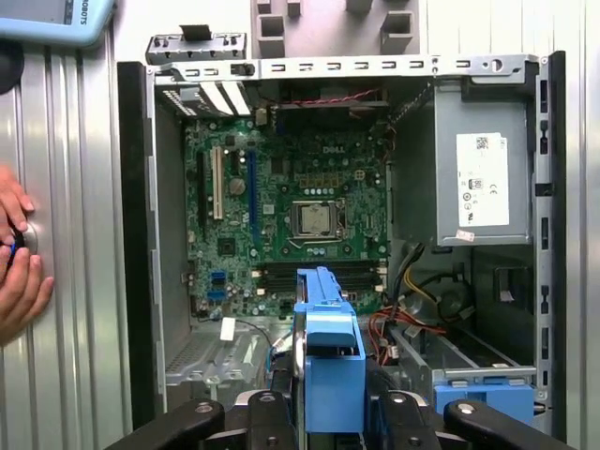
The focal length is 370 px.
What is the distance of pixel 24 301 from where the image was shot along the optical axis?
44.1 cm

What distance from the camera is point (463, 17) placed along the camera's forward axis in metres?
0.462

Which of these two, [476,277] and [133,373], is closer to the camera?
[133,373]

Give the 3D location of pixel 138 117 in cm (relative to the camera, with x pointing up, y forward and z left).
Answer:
(9.0, 29.5, 12.9)

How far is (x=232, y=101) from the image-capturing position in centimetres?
39.6

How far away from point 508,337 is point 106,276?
1.538 ft

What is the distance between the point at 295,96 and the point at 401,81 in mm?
89

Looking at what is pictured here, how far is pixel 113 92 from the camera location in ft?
1.533

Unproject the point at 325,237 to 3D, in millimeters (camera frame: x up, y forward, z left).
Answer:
(-10, 450, -31)

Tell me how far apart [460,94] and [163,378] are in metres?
0.343

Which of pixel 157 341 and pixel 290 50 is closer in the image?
pixel 157 341

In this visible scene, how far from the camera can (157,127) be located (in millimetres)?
312

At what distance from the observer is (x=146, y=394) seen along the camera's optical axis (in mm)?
300

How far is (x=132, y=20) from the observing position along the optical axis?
46.3 cm

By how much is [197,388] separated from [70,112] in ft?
1.249

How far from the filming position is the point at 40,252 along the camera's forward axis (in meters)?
0.469

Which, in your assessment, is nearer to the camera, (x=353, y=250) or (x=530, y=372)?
(x=530, y=372)
